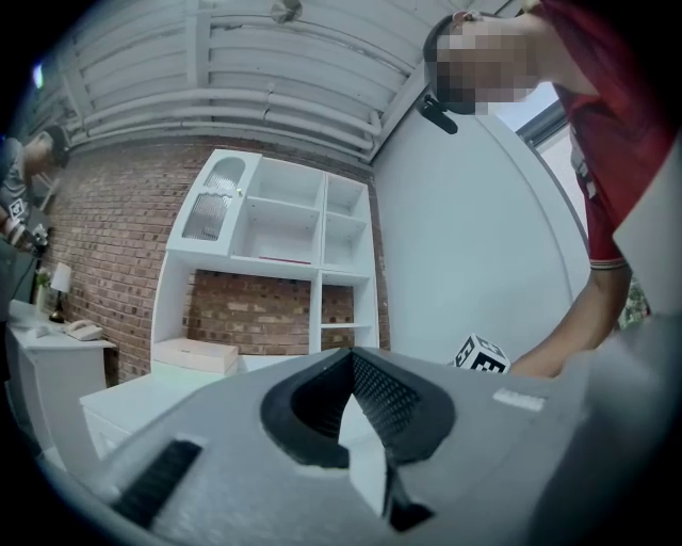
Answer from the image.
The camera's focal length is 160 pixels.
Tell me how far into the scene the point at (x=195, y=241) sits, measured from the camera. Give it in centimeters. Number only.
53.0

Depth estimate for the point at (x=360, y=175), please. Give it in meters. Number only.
1.548

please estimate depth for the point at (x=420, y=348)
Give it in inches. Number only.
34.7

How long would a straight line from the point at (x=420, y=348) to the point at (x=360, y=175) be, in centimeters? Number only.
165.3

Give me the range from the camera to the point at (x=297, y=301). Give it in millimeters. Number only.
953

